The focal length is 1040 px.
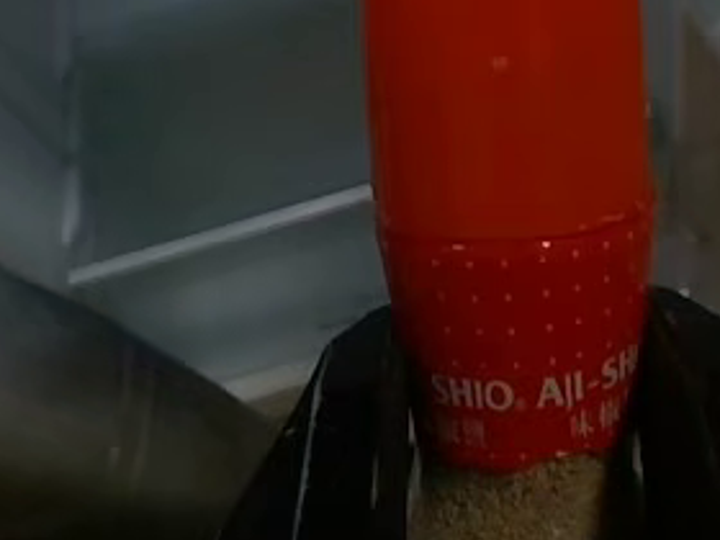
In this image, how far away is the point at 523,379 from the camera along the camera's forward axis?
0.085m

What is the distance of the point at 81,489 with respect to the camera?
368 mm

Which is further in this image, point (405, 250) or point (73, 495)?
point (73, 495)

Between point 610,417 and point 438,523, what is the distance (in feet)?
0.057

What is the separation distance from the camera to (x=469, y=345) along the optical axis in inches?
3.34

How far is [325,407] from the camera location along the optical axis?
3.33 inches

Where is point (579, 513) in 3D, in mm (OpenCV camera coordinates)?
(19, 20, 89)

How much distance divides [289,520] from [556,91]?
3.7 centimetres

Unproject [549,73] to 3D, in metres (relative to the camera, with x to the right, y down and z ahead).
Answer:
(0.014, -0.015, 0.076)

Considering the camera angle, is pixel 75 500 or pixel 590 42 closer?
pixel 590 42

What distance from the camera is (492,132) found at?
0.077m

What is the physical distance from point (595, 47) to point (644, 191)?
1.4cm

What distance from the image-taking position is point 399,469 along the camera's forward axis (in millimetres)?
83

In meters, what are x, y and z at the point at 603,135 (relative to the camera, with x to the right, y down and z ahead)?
(0.019, -0.011, 0.080)

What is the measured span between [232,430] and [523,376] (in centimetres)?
36.3

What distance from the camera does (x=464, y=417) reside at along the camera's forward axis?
0.290ft

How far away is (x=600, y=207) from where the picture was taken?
0.265 feet

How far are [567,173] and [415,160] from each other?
1.2cm

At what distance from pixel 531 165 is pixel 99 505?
32.6cm

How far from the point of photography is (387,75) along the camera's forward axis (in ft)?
0.269

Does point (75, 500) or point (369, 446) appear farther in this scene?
point (75, 500)
